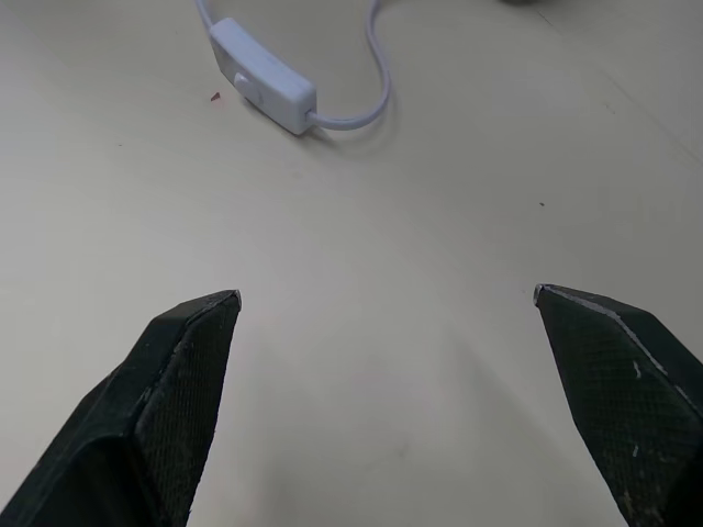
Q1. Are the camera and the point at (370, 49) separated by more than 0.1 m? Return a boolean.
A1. True

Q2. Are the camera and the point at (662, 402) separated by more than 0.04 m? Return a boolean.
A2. True

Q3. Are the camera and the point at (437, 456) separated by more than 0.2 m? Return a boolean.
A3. False

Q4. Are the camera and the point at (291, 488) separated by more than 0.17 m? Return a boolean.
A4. False

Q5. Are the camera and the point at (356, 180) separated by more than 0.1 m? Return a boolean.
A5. True

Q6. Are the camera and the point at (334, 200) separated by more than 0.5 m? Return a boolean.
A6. False

